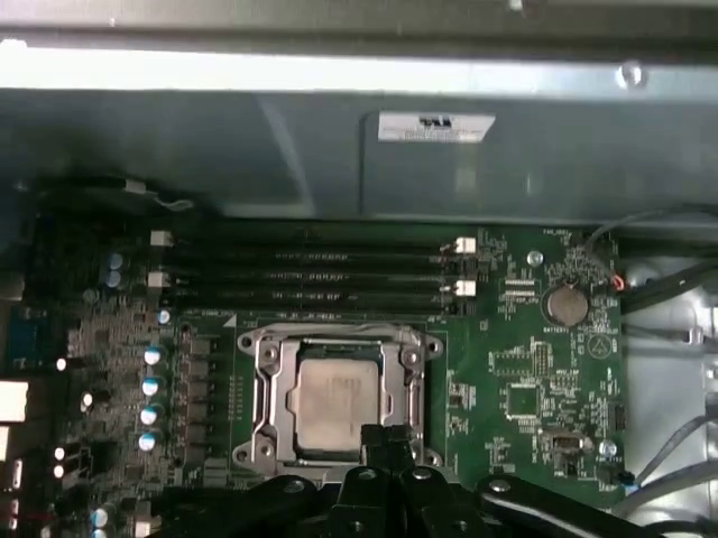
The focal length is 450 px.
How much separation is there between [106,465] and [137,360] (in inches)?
2.11

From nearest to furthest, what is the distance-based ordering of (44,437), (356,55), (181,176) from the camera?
(356,55) < (181,176) < (44,437)

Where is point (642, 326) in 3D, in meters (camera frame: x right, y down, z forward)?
(0.156, 0.029, 0.241)

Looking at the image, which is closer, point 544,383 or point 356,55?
point 356,55

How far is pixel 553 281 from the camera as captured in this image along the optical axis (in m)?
0.228

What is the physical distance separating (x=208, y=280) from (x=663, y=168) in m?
0.199

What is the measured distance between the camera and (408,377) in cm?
21.9

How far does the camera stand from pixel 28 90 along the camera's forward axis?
85 mm

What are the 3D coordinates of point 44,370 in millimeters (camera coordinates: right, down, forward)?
(-153, 47, 216)

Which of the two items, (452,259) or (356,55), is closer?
(356,55)

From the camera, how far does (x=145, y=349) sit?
0.225m

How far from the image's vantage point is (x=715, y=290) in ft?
0.790

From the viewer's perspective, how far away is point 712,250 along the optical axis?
240 mm

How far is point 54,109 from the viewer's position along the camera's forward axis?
12.0 centimetres

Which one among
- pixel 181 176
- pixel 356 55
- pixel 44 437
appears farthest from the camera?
pixel 44 437

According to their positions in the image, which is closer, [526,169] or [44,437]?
[526,169]

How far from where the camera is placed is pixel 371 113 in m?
0.115

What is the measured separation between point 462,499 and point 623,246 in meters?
0.200

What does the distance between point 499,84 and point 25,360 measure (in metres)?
0.246

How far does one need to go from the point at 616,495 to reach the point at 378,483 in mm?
174

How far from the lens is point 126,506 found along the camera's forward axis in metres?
0.216

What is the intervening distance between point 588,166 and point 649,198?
56 millimetres

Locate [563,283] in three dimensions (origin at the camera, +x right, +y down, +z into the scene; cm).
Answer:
(10.4, 0.5, 22.2)
